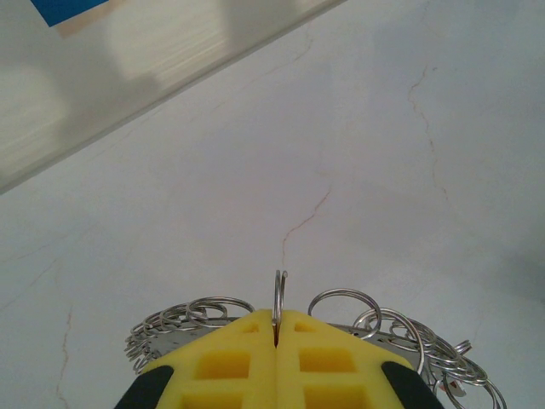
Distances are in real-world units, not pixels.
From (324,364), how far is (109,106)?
491 mm

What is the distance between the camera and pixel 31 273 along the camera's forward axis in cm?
33.9

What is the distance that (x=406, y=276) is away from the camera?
274mm

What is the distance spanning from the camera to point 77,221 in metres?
0.369

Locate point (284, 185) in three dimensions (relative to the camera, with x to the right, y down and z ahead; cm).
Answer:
(1.2, -1.9, 34.9)

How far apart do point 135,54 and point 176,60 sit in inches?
2.29

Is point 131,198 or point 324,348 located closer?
point 324,348

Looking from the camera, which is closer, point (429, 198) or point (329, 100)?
point (429, 198)

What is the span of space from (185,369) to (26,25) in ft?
1.493

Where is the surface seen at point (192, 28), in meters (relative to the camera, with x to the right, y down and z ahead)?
(-0.115, -0.248, 0.470)

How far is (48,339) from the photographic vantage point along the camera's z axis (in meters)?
0.293

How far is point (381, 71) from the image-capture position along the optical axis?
432 mm

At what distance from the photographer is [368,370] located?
6.2 cm

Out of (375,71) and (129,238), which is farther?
(375,71)

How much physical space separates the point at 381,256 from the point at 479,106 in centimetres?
22.2

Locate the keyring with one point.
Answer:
(280, 294)

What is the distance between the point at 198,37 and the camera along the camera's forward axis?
48.3 centimetres

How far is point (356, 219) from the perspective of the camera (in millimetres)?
312
